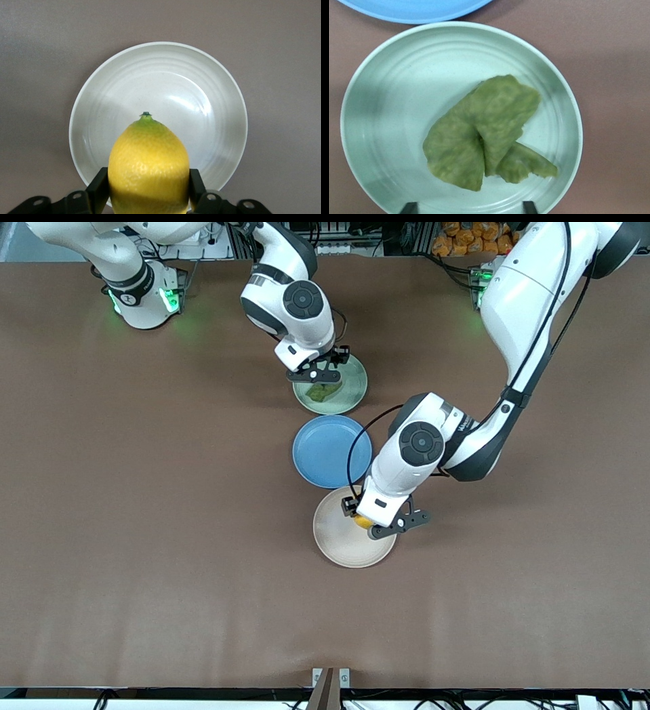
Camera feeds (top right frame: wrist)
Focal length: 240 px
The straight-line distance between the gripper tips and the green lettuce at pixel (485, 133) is 5.5 cm.
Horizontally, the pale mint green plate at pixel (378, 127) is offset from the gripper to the left.
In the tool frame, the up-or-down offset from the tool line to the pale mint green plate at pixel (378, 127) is 4.8 cm up.
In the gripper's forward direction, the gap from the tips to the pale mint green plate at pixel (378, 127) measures 6.0 cm.
